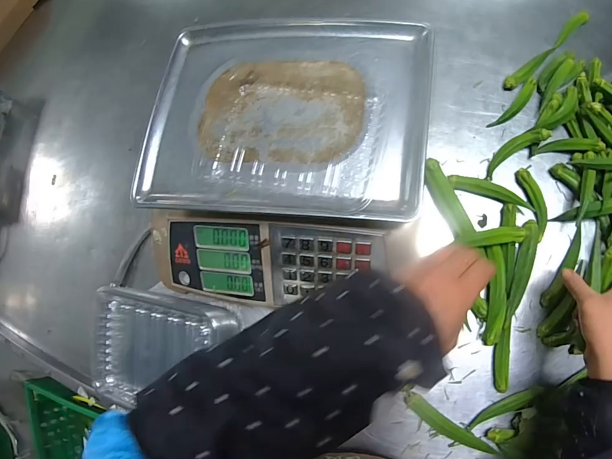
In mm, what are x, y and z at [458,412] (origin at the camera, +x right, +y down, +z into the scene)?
(185, 238, 422)

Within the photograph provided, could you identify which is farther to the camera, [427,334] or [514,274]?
[514,274]

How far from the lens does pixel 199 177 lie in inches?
16.65

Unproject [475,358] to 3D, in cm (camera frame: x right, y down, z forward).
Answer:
(20.7, 16.4, 42.7)

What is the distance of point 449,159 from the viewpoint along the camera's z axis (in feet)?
1.575

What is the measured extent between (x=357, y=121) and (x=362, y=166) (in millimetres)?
52

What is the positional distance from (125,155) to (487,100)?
0.585m

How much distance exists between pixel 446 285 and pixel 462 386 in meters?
0.240

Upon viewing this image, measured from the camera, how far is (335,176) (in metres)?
0.391

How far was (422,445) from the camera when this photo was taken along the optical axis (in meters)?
0.430

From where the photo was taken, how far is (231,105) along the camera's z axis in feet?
1.429

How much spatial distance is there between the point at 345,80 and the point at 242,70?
0.132 metres

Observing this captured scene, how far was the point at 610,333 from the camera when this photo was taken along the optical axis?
0.884 ft

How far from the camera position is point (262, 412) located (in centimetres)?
22.3

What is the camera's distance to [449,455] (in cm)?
41.4

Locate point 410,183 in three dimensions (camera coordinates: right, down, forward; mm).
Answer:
(101, -46, 363)

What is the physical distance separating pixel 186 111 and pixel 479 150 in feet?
1.277

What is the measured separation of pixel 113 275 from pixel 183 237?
190 mm

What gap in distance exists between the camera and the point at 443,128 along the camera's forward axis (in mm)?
489
